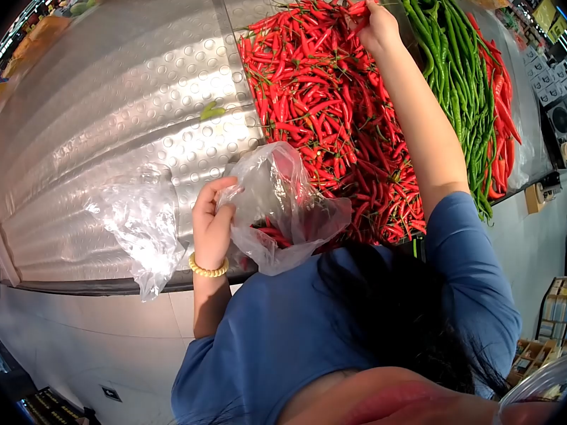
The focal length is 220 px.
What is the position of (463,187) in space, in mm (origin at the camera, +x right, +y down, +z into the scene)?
(243, -32, 219)

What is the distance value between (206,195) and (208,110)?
0.726ft

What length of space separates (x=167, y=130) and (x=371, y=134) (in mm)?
413

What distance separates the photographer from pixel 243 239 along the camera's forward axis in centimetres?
27.7

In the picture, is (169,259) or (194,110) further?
(169,259)

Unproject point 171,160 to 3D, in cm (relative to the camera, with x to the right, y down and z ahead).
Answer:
(-23.9, -10.9, 41.4)

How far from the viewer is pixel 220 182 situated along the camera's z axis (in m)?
0.280

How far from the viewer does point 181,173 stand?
1.377 feet

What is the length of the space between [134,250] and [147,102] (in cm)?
34.7

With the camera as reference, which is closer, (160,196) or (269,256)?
(269,256)

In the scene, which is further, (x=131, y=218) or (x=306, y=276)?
(x=131, y=218)

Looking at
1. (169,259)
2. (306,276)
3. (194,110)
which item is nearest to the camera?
(306,276)

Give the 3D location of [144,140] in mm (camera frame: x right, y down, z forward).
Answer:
(-299, -152, 380)

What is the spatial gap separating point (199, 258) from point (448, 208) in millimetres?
328

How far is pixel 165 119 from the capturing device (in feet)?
1.249

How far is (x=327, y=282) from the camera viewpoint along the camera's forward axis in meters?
0.240

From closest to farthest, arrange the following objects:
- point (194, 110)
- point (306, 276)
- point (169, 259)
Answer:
1. point (306, 276)
2. point (194, 110)
3. point (169, 259)

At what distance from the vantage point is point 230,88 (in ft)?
1.252

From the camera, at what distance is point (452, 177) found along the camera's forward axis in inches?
8.68

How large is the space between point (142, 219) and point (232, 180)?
271 millimetres

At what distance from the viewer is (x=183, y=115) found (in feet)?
1.261

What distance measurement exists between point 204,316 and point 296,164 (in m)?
0.296

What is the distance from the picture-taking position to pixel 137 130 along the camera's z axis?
373 millimetres
